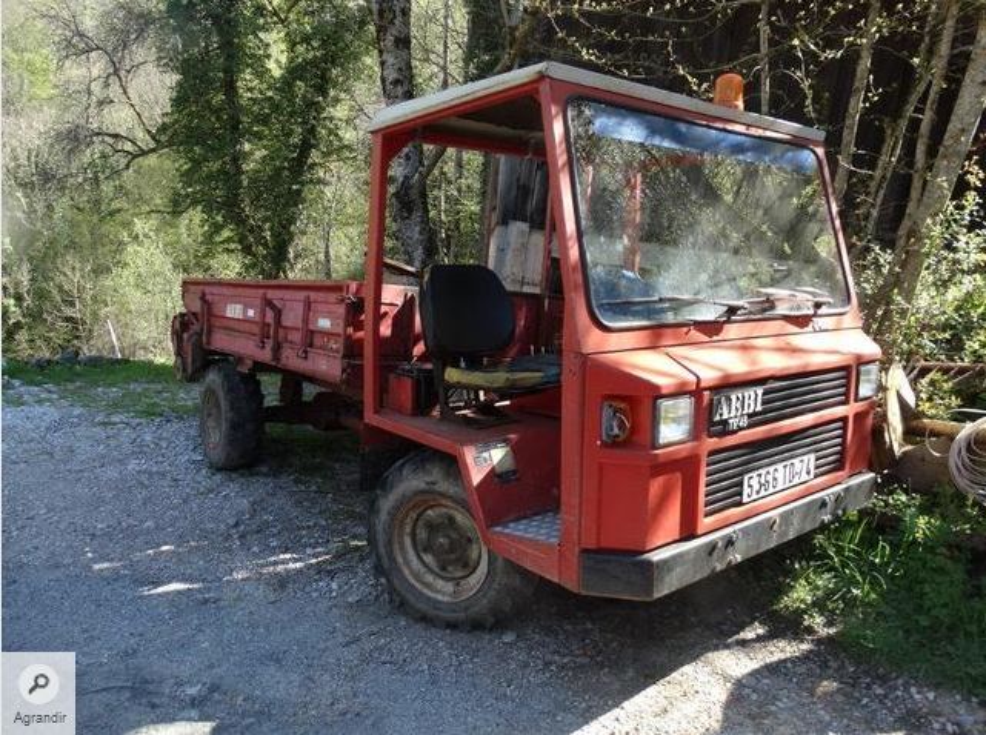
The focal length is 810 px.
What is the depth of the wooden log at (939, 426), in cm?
446.9
